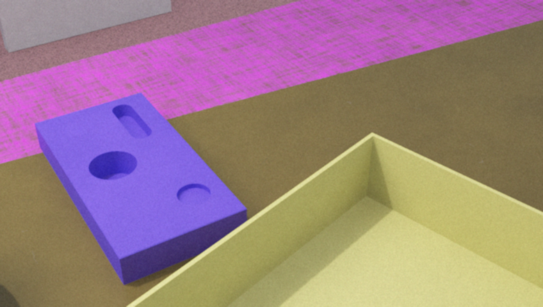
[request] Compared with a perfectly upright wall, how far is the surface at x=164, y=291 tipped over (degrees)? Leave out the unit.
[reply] 0
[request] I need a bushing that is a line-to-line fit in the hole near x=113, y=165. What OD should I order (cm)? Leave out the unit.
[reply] 3
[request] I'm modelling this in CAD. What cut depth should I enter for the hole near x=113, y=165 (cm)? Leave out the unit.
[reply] 2
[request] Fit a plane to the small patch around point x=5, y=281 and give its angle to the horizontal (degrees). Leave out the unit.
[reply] 0
